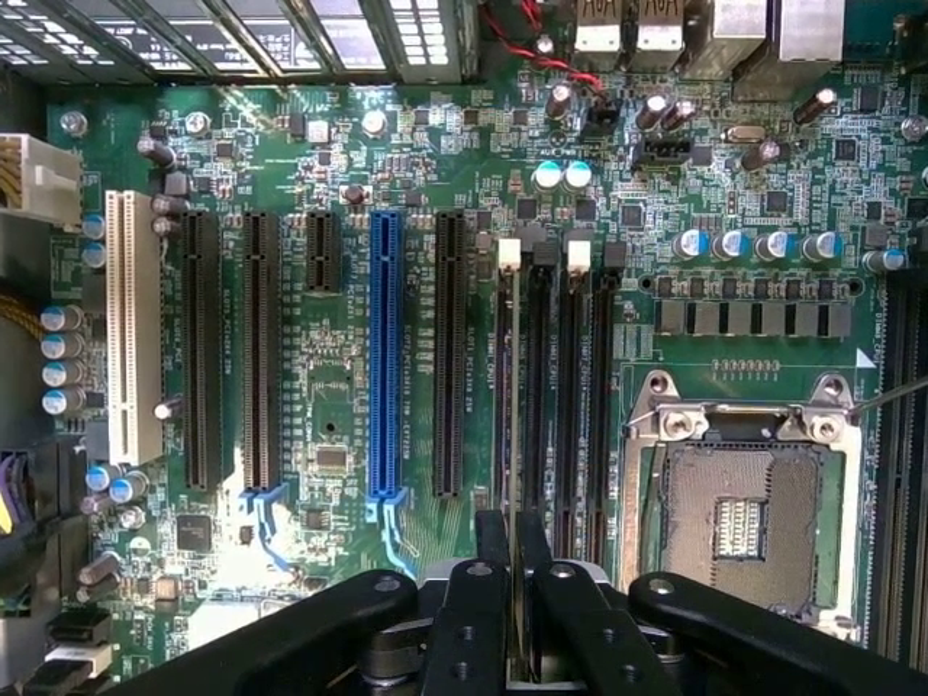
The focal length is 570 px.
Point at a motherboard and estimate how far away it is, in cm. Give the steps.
Pixel: (432, 305)
Endpoints: (83, 380), (881, 341)
Span in the image = √((881 − 83)² + (380 − 341)²) = 799 px
Physical span ≈ 26.3 cm
Depth = focal length × physical span ÷ span in the image = 570 × 26.3 ÷ 799 = 18.8 cm
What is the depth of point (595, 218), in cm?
18.3
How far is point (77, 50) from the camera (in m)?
0.17
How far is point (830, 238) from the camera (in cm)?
17.2
